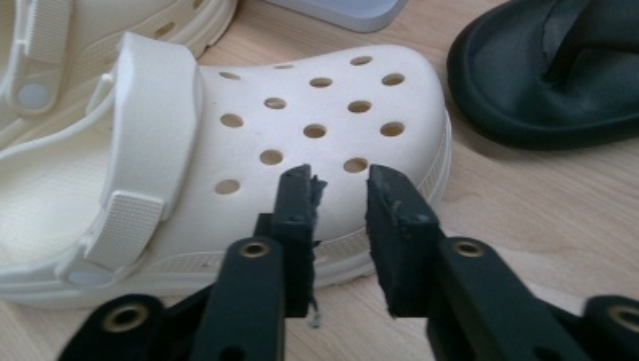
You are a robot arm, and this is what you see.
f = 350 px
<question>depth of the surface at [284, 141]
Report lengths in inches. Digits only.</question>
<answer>5.6</answer>
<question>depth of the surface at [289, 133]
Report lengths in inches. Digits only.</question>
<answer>5.6</answer>
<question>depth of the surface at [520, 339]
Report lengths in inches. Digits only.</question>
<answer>2.0</answer>
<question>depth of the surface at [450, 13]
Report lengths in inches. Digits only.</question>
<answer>10.1</answer>
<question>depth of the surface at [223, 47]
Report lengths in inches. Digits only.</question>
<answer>10.6</answer>
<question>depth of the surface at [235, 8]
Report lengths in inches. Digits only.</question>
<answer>10.9</answer>
